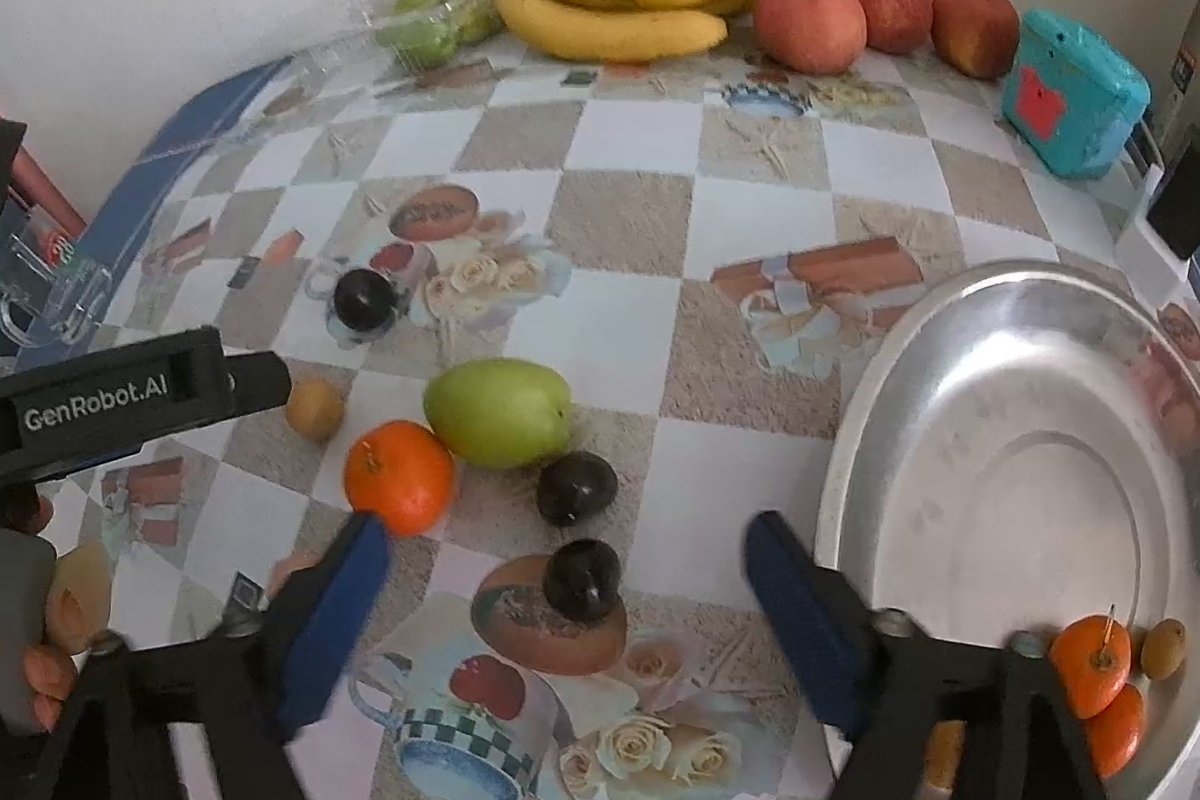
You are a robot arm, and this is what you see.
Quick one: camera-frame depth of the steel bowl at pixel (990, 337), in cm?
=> around 15.3 centimeters
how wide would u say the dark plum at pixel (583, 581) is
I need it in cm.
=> around 2.3 centimeters
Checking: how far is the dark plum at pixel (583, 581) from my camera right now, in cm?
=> around 14.3 centimeters
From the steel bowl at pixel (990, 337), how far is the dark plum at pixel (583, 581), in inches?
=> around 7.0 inches
